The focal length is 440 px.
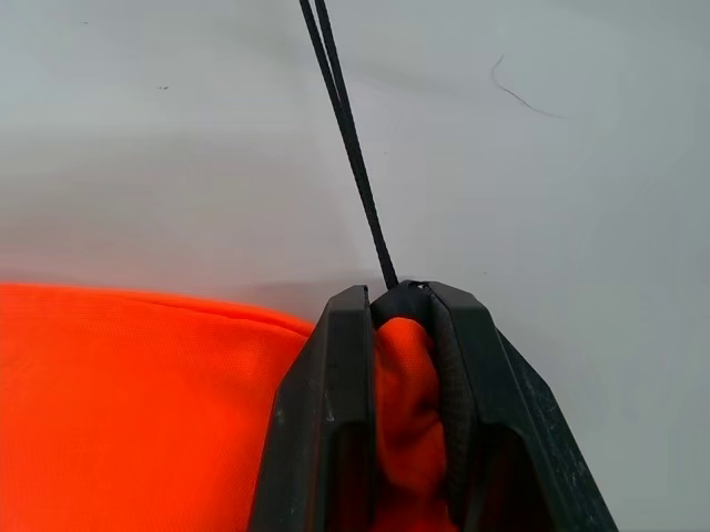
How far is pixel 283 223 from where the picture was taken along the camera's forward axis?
0.108m

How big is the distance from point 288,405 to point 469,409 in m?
0.026

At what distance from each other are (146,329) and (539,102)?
0.121m

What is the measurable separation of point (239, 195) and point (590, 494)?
94 millimetres

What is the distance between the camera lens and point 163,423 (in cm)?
8.6

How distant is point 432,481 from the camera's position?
7.1 cm

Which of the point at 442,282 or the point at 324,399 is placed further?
the point at 442,282

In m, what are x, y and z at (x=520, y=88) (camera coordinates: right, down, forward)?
(0.049, -0.053, 0.129)

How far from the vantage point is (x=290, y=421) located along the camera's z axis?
0.062 m

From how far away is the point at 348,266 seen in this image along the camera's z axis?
0.106m

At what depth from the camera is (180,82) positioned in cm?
12.0

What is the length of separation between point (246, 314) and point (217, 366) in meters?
0.012

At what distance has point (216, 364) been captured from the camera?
0.299 feet

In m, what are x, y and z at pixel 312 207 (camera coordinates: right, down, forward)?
(-0.011, -0.015, 0.110)

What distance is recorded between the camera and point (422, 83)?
12.5 cm

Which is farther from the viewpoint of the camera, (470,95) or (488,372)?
(470,95)

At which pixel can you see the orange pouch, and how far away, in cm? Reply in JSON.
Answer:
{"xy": [404, 442], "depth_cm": 7.2}

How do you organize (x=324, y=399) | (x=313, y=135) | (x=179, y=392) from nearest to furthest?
(x=324, y=399) < (x=179, y=392) < (x=313, y=135)
